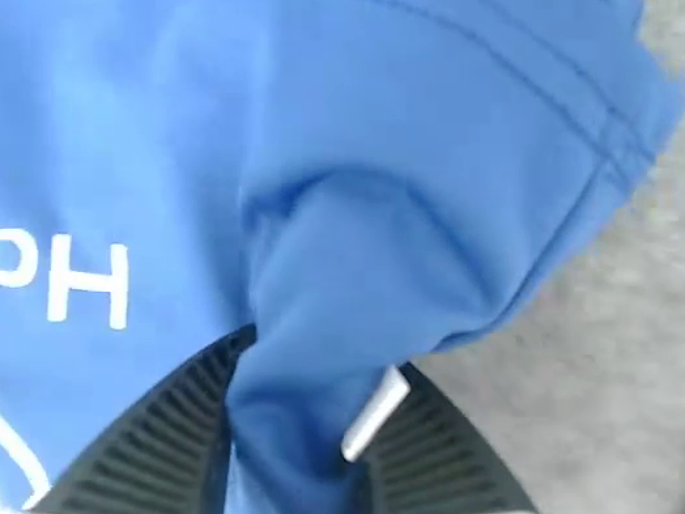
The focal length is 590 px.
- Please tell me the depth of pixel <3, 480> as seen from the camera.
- About 170 millimeters
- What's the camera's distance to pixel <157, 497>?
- About 84 millimeters
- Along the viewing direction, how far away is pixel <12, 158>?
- About 147 millimeters
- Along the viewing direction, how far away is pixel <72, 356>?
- About 160 millimeters
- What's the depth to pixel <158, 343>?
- About 156 millimeters
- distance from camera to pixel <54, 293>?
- About 156 millimeters
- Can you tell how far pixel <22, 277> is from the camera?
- About 155 millimeters
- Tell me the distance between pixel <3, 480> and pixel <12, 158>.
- About 93 millimeters
